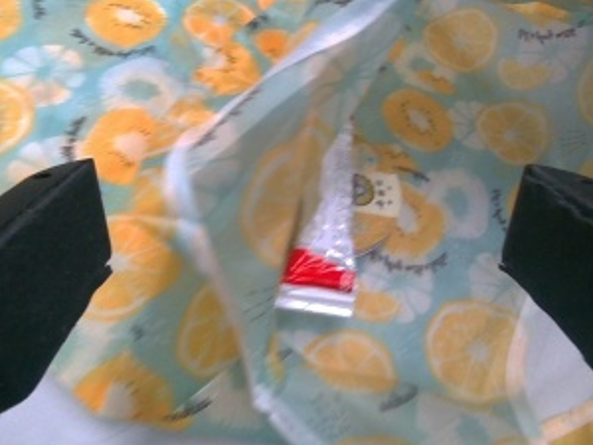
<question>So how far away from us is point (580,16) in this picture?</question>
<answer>0.250 metres</answer>
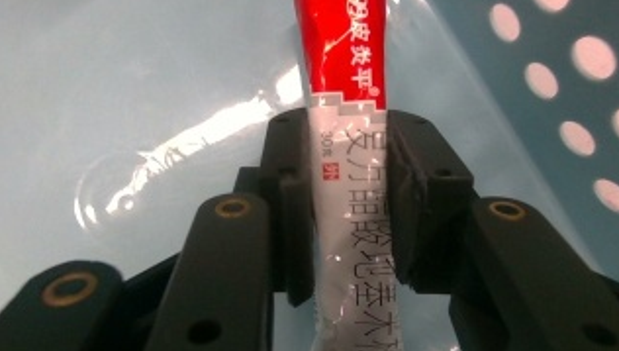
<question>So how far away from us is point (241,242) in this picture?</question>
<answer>0.070 metres</answer>
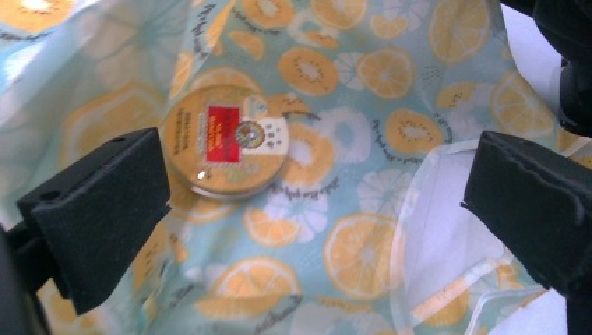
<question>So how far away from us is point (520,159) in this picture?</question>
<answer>0.069 metres</answer>
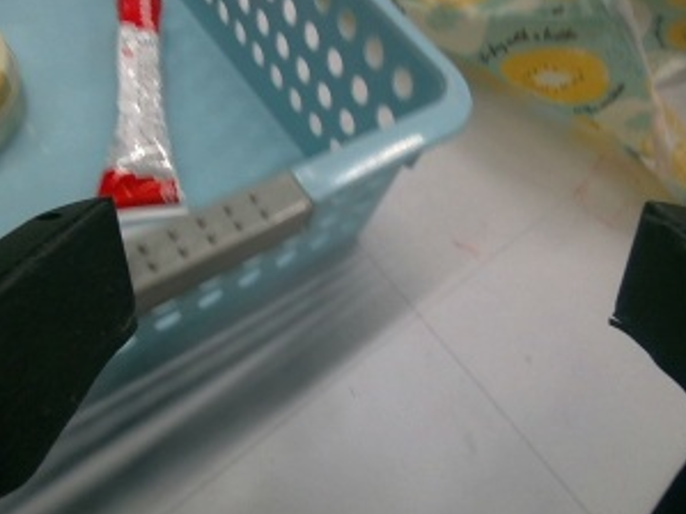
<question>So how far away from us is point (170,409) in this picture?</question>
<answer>0.164 metres</answer>
